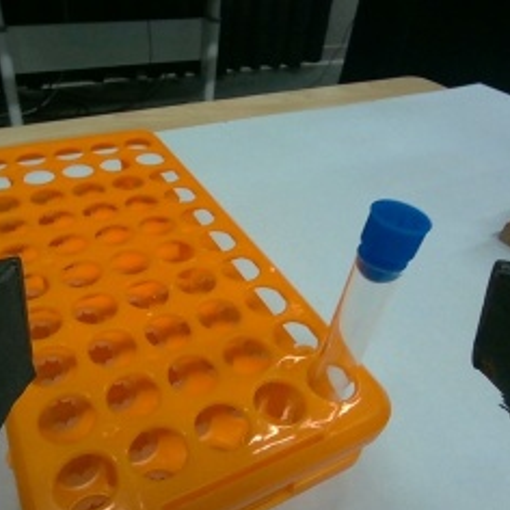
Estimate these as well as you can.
1. Where, left or right, would the blue cap at (396, 227) be in a top-bottom flipped copy of the picture?
right
2. If the blue cap at (396, 227) is the target, which direction of camera turn would correct the aim, left or right?
right
